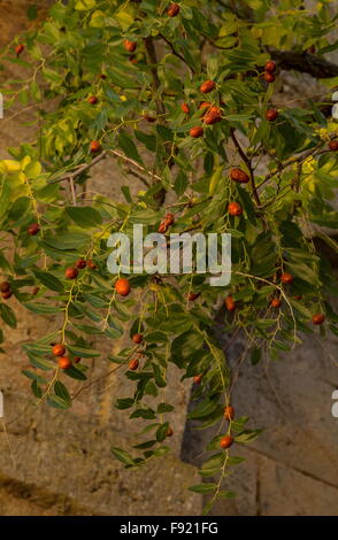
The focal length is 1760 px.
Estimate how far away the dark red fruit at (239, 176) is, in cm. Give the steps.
Endpoints: (230, 176), (249, 176)
Real size ≈ 2.8 cm
Apparent size = 249 − 230 = 19 px
Depth = focal length × real size ÷ apparent size = 1760 × 2.8 ÷ 19 = 259.4 cm
